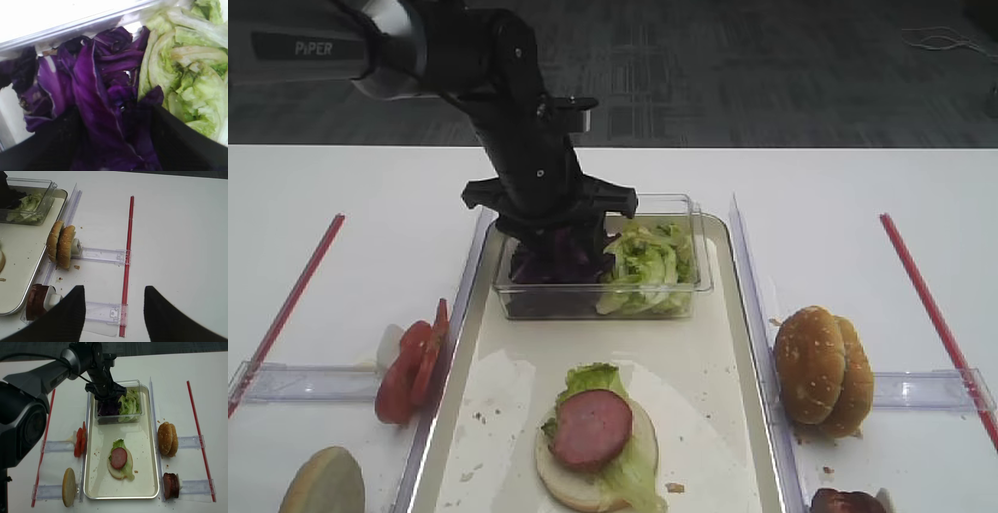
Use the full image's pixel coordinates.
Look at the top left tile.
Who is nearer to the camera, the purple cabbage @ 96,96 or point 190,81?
the purple cabbage @ 96,96
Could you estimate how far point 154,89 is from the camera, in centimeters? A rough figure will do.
13 cm
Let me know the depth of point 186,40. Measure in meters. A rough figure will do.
0.13 m
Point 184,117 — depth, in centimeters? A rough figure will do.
14 cm
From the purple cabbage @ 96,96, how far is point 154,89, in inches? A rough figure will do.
2 in
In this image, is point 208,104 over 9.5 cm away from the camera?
yes
